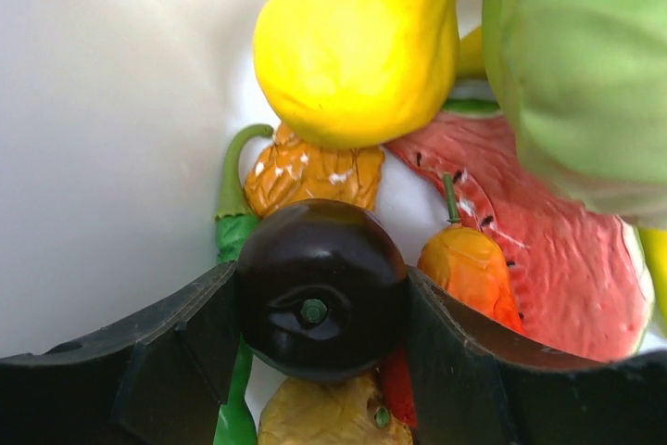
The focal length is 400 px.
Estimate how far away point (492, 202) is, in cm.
16.4
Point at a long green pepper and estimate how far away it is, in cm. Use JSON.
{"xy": [237, 220], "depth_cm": 17.1}
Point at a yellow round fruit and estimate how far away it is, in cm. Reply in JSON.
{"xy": [354, 57], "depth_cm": 12.1}
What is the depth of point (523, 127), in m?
0.103
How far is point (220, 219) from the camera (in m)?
0.173
